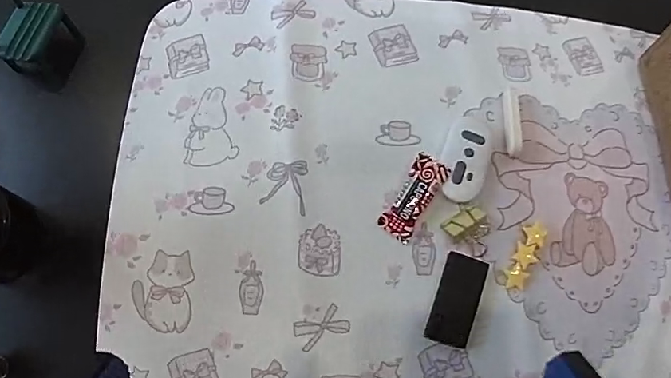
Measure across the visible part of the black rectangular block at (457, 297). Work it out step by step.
Real size: about 6.7 cm
Endpoints: (443, 344), (470, 257)
Apparent size = sqrt((470 - 443)^2 + (344 - 257)^2) = 91 px
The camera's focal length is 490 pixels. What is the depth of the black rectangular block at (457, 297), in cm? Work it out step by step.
Distance from the camera = focal length * real size / apparent size = 490 * 6.7 / 91 = 36.1 cm
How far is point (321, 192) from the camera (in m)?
0.375
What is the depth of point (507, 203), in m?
0.376
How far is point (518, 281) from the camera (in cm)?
35.6
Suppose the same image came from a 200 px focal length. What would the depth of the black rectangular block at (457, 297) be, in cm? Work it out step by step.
Distance from the camera = focal length * real size / apparent size = 200 * 6.7 / 91 = 14.7 cm
